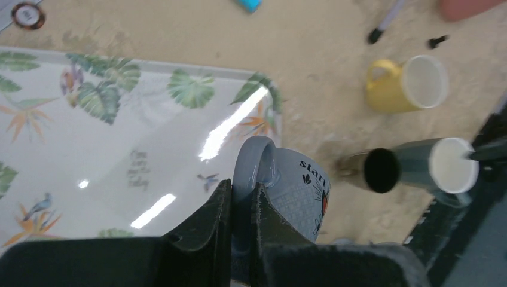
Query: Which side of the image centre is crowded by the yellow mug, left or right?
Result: right
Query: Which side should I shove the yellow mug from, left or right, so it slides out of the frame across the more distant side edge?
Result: right
